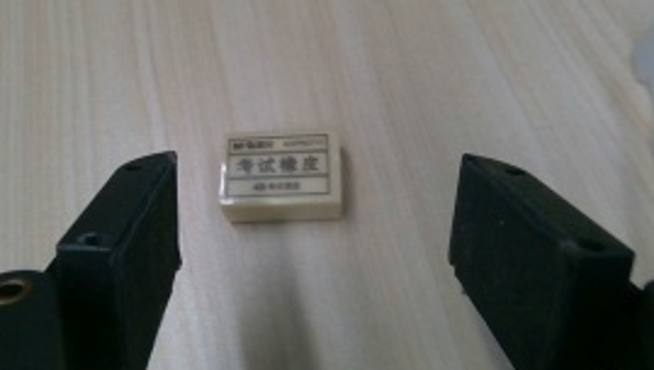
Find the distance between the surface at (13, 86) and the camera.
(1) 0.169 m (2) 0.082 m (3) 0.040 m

1

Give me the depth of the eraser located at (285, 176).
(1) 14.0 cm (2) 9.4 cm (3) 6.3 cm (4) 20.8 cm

1

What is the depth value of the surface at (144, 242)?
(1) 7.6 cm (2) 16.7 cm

1

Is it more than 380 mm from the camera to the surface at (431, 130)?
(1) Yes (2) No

2

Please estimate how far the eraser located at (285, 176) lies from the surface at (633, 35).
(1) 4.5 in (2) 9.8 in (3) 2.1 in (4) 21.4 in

1

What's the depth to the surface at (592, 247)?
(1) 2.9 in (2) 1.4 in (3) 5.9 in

1

